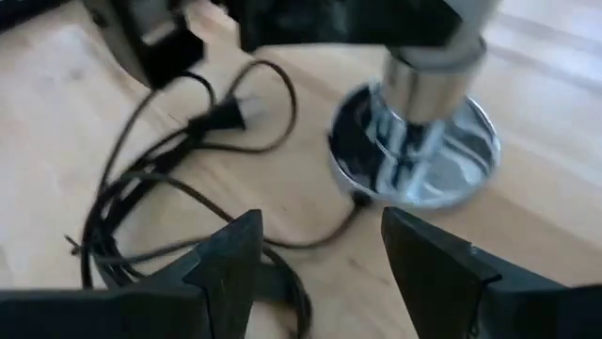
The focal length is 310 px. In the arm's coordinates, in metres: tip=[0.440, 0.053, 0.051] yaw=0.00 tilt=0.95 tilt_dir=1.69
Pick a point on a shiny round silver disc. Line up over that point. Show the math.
Shiny round silver disc: pixel (419, 166)
Spot straight below the gripper: (339, 268)
Error right in the picture ≈ 0.048 m
Error up in the picture ≈ 0.052 m
Picture right, in the arm's axes = (cos(yaw), sin(yaw)) = (cos(0.00), sin(0.00)) = (1.000, 0.000)
Picture up, in the arm's axes = (-sin(yaw), cos(yaw)) = (0.000, 1.000)
Move = error right × picture right + error up × picture up = 0.048 × (1.000, 0.000) + 0.052 × (0.000, 1.000) = (0.048, 0.052) m
Target = tip + move = (0.440, 0.053) + (0.048, 0.052) = (0.488, 0.105) m
Length of the move = √(0.048² + 0.052²) = 0.071 m
Lined up already (within 0.02 m)? 0.071 ≥ 0.02, so no
